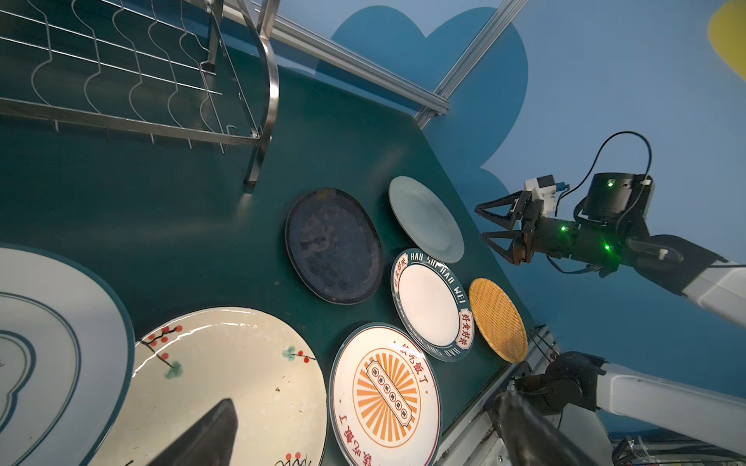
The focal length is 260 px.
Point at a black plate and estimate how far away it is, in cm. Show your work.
Pixel: (332, 241)
Edges: (307, 194), (361, 301)
Size in pixels = sqrt((361 - 307)^2 + (301 - 194)^2) = 120 px
True size ≈ 17.6 cm
Depth = focal length * true size / size in pixels = 260 * 17.6 / 120 = 38.1 cm
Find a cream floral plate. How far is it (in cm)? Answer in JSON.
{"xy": [221, 353], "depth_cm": 25.5}
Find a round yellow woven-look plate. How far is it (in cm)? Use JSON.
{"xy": [493, 308], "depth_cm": 60.2}
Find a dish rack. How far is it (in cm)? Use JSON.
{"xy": [102, 60], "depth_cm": 32.8}
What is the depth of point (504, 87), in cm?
74.2
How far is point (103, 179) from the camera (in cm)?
27.1
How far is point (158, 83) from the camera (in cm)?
36.0
